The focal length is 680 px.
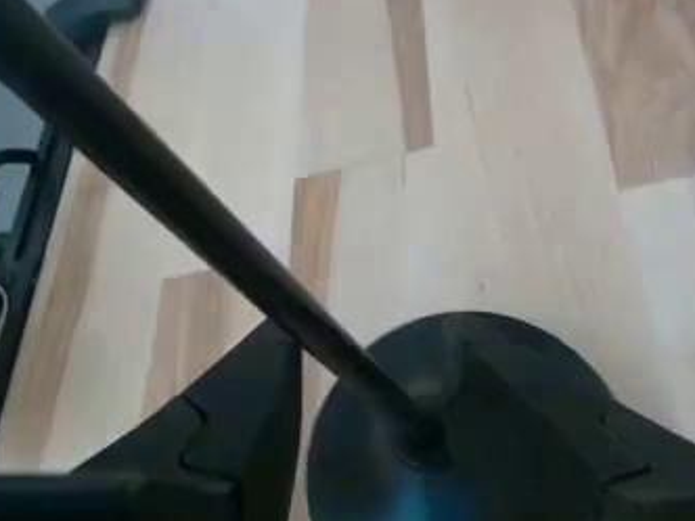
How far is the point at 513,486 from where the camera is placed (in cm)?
7.9

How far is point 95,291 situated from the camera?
0.711ft

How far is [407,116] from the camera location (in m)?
0.200

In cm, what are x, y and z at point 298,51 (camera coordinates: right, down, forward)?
(-1.7, -7.3, 23.4)

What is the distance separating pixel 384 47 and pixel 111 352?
128 mm

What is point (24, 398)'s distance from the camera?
206 mm

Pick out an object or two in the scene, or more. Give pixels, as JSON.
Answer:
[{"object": "black candle stick holder", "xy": [444, 421]}]

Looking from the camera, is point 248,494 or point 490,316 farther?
point 490,316

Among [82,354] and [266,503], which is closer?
[266,503]

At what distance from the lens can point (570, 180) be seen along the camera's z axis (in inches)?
6.70

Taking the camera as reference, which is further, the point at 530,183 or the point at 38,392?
the point at 38,392

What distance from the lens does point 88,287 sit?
0.218 meters

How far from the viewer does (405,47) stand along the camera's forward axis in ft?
0.704

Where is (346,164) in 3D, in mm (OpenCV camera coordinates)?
(-1, -29, 201)

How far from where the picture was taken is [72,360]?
206 mm

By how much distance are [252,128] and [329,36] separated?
0.042 meters

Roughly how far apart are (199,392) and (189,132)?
176 mm

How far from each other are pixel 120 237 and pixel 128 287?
0.071ft
